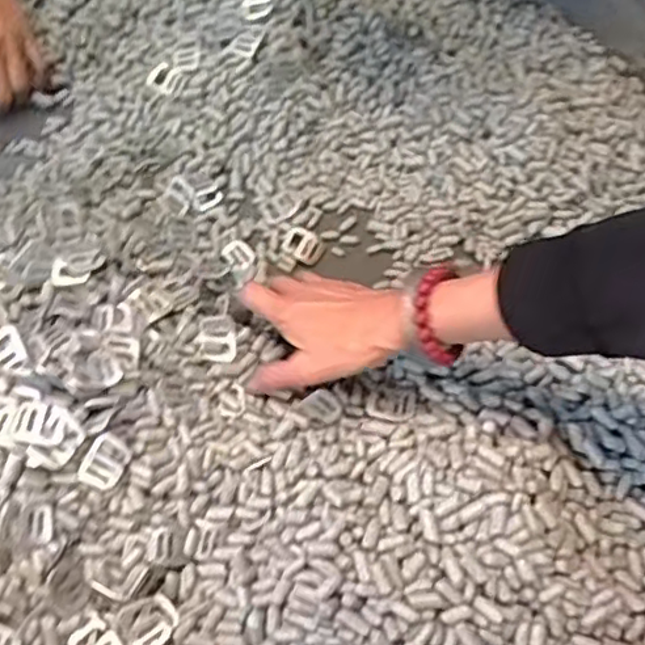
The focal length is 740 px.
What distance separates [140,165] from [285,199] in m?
0.13

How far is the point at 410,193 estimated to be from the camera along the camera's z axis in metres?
0.63

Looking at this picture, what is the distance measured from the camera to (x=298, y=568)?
1.505ft

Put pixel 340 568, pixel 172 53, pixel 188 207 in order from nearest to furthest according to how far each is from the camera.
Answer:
pixel 340 568 < pixel 188 207 < pixel 172 53

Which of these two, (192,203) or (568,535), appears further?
(192,203)

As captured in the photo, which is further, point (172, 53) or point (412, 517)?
point (172, 53)

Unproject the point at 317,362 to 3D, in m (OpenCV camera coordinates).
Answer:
(-0.003, 0.026, 0.480)

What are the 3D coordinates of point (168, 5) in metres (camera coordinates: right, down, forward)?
(-0.146, -0.299, 0.697)

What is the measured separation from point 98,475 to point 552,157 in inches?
17.02

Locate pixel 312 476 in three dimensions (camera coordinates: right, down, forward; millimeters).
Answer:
(-7, 102, 486)

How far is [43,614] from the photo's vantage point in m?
0.46

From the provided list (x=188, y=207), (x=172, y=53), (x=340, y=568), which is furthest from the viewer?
(x=172, y=53)

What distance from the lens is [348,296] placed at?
19.26 inches

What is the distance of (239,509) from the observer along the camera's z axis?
493 millimetres

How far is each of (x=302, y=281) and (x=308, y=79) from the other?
0.23 metres

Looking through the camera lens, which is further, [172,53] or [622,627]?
[172,53]

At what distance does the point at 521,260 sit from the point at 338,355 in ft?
0.42

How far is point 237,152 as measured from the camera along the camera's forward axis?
0.66 metres

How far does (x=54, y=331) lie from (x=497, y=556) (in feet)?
1.05

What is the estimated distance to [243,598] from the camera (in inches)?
18.43

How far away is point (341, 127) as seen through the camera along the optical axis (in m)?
0.67

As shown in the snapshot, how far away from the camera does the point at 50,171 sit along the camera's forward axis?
0.64 meters

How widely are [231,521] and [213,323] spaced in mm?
140
